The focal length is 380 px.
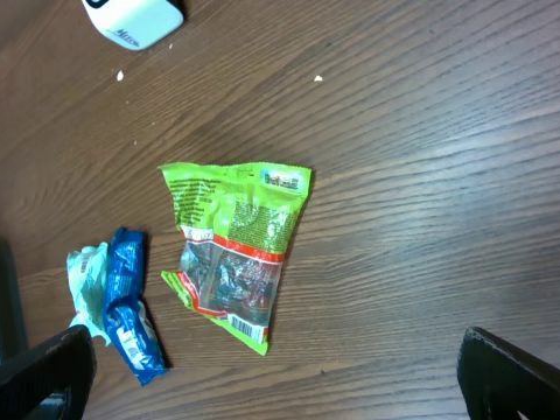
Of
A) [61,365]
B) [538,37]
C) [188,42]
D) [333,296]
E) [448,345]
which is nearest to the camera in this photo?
[61,365]

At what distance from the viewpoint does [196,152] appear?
417 mm

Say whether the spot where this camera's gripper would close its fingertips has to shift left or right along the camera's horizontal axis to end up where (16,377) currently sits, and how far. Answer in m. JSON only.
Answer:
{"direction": "left", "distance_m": 0.046}

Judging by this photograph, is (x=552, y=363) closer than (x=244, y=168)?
Yes

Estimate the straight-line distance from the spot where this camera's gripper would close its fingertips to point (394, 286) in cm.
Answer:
24.3

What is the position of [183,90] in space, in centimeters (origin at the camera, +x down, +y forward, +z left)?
(-13.4, 42.2, 10.8)

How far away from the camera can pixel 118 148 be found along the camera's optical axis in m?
0.481

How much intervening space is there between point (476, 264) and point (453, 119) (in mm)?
111

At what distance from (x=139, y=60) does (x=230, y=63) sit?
140 millimetres

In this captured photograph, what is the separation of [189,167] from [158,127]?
11.6 cm

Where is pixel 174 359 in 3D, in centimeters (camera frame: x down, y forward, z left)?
(17.8, 44.7, 12.6)

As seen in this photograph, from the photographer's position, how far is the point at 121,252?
1.456ft

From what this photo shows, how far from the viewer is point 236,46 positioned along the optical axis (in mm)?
385

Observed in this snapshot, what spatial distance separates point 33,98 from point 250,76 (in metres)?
0.408

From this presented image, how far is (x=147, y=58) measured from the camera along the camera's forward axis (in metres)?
0.448

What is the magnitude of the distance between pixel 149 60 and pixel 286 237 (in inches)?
10.95

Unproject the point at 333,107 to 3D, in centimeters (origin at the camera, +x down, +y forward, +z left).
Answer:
(-9.1, 33.6, -4.7)

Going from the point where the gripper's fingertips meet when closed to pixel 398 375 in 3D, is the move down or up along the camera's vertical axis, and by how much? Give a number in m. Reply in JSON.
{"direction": "down", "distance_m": 0.104}

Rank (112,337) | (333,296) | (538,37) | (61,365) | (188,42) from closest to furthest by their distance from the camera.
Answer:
(61,365) < (538,37) < (333,296) < (188,42) < (112,337)

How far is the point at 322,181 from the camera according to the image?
344 millimetres

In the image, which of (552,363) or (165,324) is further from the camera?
(165,324)

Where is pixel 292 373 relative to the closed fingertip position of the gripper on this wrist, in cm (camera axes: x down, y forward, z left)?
(12.5, 27.3, -1.3)

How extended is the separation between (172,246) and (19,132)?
37.8 centimetres

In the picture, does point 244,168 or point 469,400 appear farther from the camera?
point 244,168

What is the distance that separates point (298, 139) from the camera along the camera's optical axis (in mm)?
355

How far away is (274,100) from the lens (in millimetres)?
365

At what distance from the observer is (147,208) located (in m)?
0.459
